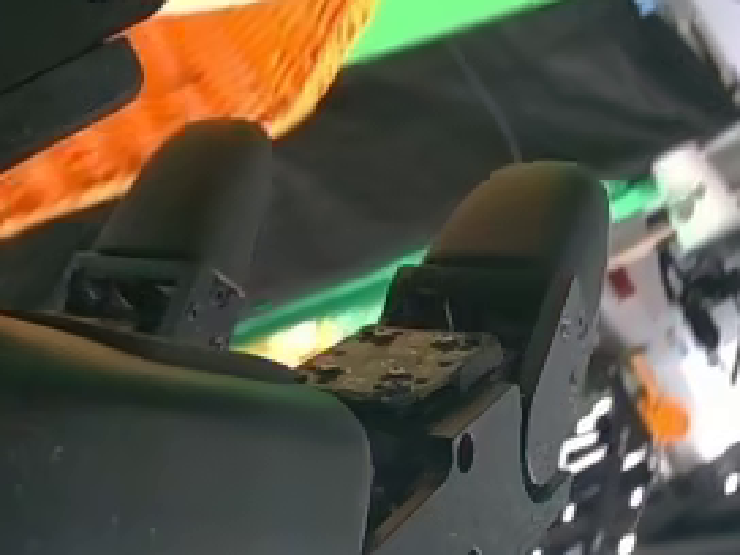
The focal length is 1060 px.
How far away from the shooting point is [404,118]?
1020 mm

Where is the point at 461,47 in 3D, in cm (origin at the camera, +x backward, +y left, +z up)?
(-104.8, -9.2, 23.3)

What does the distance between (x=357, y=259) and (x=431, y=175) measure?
0.368ft

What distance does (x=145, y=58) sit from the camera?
1.506ft

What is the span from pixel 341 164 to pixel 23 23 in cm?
92.4

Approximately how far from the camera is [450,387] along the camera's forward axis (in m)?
0.106

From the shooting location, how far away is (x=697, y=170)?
1105mm

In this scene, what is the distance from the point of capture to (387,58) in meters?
1.029

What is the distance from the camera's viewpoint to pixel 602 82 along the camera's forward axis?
3.497 feet

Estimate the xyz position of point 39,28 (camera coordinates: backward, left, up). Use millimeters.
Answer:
(-78, 25, 19)

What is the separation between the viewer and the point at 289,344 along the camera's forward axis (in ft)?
3.348

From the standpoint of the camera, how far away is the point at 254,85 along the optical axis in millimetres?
479

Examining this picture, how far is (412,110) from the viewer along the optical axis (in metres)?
1.023

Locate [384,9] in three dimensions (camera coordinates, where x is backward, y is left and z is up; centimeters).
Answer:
(-62.4, -0.9, 16.2)
